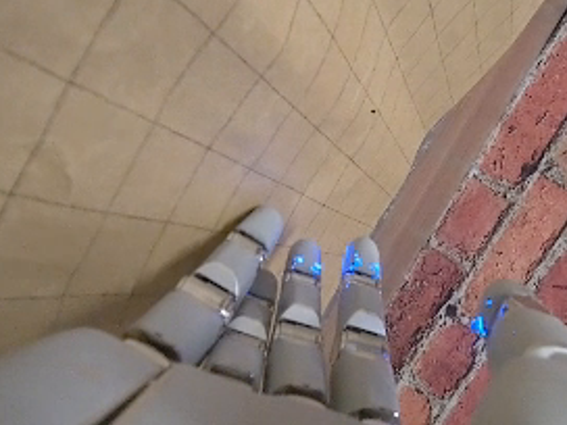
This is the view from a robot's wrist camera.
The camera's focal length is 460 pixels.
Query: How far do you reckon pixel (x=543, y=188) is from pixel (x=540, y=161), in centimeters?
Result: 3.2 centimeters
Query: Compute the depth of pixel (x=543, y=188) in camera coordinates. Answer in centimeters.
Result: 55.0 centimeters
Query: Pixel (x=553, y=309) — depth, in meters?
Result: 0.515 meters
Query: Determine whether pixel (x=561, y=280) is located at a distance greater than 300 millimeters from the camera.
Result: yes
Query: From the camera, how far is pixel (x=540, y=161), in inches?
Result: 21.9 inches
